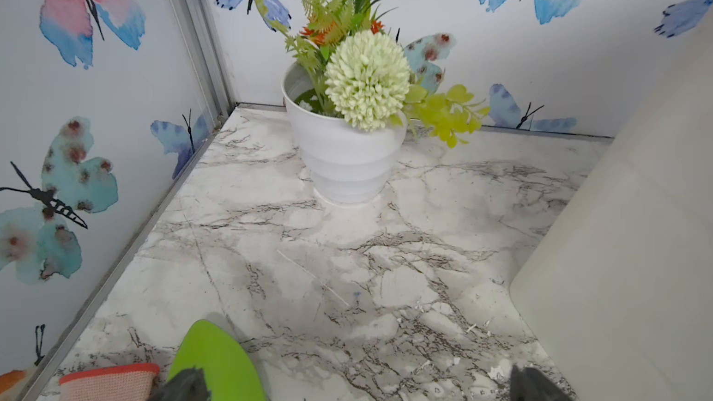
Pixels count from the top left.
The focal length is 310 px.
Lateral shift needed to align the end effector with the potted plant at x=356, y=93? Use a full sentence. Answer: The sideways correction needed to align the end effector with the potted plant at x=356, y=93 is 0.2 inches to the right.
Vertically, in the gripper's view, how far is the potted plant at x=356, y=93 from the jaws' center line? Use a full sentence. Answer: In the end effector frame, the vertical misalignment between the approach axis and the potted plant at x=356, y=93 is 2.2 inches up.
The white flower pot at x=347, y=157 within 4 inches of the fingers' ends? Reply YES or NO. Answer: NO
How far ahead along the tool axis is the potted plant at x=356, y=93 from the TCP? Use a full sentence. Answer: The remaining forward travel before the fingers are even with the potted plant at x=356, y=93 is 6.6 inches.
